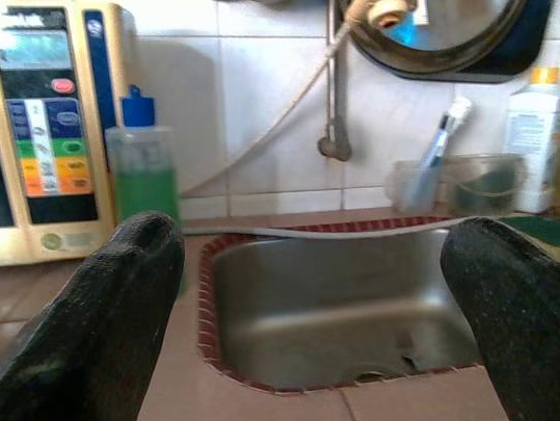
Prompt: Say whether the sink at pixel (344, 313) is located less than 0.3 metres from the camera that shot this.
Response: Nope.

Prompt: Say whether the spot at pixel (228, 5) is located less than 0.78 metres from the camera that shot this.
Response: Yep.

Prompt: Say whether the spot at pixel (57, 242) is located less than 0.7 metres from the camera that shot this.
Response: Yep.

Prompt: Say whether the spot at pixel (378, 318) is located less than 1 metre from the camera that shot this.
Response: Yep.

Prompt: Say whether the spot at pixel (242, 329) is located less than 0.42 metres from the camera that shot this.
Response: Nope.

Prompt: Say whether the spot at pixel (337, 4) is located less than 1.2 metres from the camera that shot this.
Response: Yep.

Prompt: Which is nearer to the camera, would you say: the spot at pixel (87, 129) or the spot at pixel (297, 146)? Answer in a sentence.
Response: Between the spot at pixel (87, 129) and the spot at pixel (297, 146), the one more in the foreground is the spot at pixel (87, 129).

